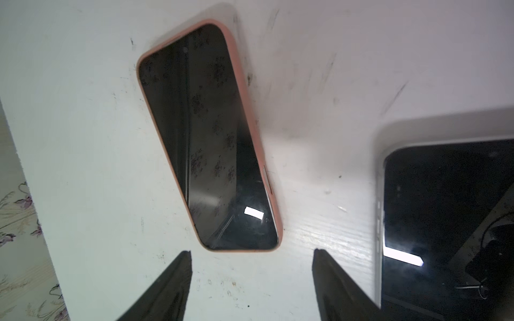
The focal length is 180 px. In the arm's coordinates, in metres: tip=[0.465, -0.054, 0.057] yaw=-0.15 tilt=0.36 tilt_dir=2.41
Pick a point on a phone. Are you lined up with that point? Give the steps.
Phone: at (190, 71)
Going straight down, the gripper lands at: (269, 219)
Offset right in the image ≈ -0.053 m
Offset up in the image ≈ 0.093 m
Image right, in the arm's axes = (cos(yaw), sin(yaw)) = (cos(-0.15), sin(-0.15)) = (0.989, -0.149)
Image up, in the arm's axes = (-sin(yaw), cos(yaw)) = (0.149, 0.989)
Move = offset right · image right + offset up · image up = -0.053 · (0.989, -0.149) + 0.093 · (0.149, 0.989) = (-0.039, 0.100) m
Target = tip + move = (0.465, -0.054) + (-0.039, 0.100) = (0.426, 0.046) m
Distance to move = √((-0.039)² + 0.100²) = 0.107 m
Lined up (within 0.02 m)? 0.107 ≥ 0.02, so no
